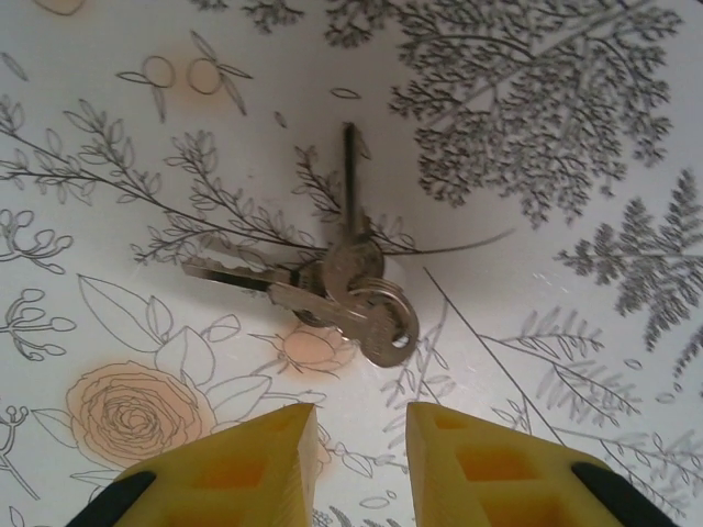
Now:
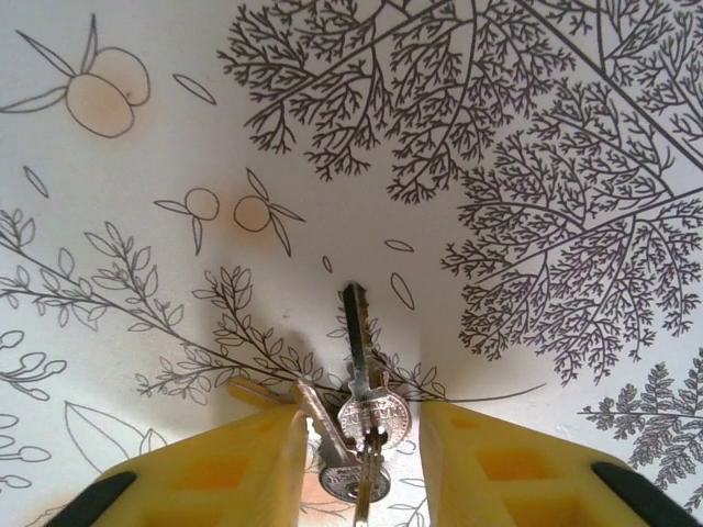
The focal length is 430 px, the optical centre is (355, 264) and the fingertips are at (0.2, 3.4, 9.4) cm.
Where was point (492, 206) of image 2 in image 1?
[431, 42]
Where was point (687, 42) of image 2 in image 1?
out of view
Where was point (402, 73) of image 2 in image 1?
out of view
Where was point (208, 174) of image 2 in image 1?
[158, 40]
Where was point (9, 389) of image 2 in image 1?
[31, 265]
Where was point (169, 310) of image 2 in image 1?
[148, 179]
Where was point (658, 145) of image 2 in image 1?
out of view
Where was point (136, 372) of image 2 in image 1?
[131, 242]
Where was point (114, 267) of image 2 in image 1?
[95, 142]
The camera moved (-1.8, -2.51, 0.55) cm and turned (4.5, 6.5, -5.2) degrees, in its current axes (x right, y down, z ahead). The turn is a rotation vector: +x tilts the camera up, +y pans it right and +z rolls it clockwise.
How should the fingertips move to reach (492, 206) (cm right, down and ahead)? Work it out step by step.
Match in image 1: (431, 42)
Lens distortion: small
Without the rotation = (431, 42) rotated by (-4.5, -6.5, 5.2) degrees = (397, 91)
Parallax in y = 91 - 206 = -115 px
Pixels from centre = 91 - 264 = -173 px
Depth = (focal length * move down - pixels from centre * move ahead) / parallax = (430 * (-2.51) - (-173) * 0.55) / (-115) = (-1079.3 - (-95.15)) / (-115) = -984.15 / (-115) = 8.6 cm
Right of the camera = (x - centre x) * depth / focal length = (492 - 355) * 8.6 / 430 = 2.7 cm
Down from the camera = (y - centre y) * depth / focal length = (206 - 264) * 8.6 / 430 = -1.2 cm
From the fingertips = (right, down, depth) - fingertips = (2.7, -1.2, 8.6) - (0.2, 3.4, 9.4) = (2.5, -4.6, -0.8) cm
If I closed now, would that point be between the fingertips? no
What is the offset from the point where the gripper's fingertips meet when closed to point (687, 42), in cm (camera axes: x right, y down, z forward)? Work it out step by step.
Match in image 1: out of view, so can't triangulate
Depth by eye: about 7.8 cm
Right of the camera = (x - centre x) * depth / focal length = (687 - 355) * 7.8 / 430 = 6.0 cm
Down from the camera = (y - centre y) * depth / focal length = (42 - 264) * 7.8 / 430 = -4.0 cm
From the fingertips = (right, down, depth) - fingertips = (6.0, -4.0, 7.8) - (0.2, 3.4, 9.4) = (5.8, -7.4, -1.6) cm
If I closed now, would that point be between the fingertips? no
